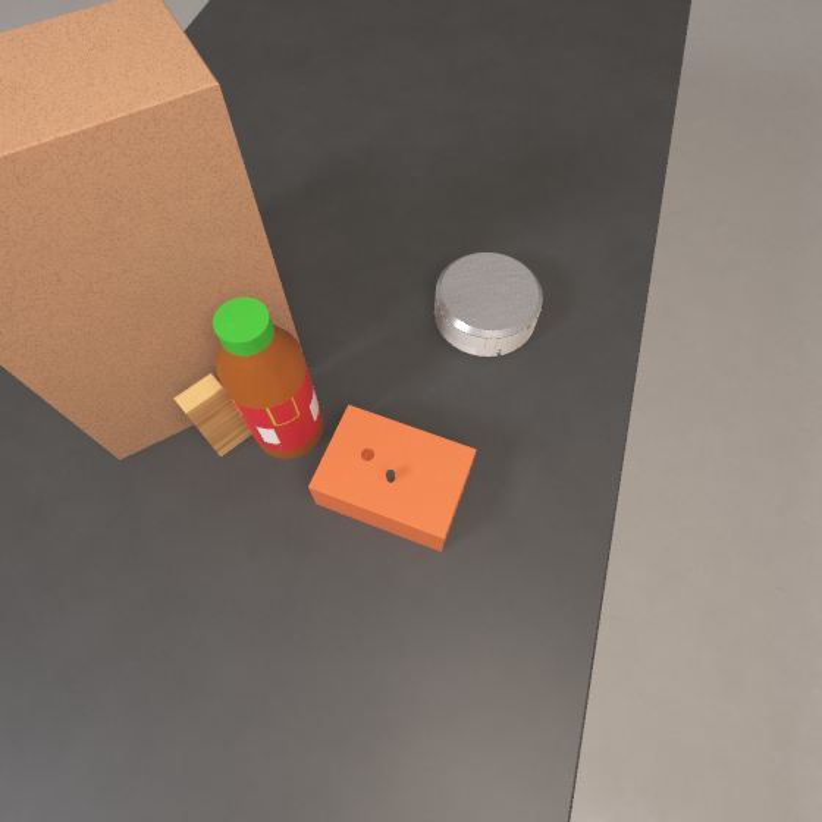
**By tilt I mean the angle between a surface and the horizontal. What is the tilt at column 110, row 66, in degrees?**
0

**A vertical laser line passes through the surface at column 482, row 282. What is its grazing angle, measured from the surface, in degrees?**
90

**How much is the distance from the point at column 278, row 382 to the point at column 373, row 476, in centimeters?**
9.0

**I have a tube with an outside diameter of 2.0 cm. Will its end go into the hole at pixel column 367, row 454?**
no

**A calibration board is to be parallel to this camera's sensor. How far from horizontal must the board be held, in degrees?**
26

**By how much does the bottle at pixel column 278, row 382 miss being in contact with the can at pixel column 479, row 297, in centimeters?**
11.7

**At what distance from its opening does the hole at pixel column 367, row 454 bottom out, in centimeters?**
0.9

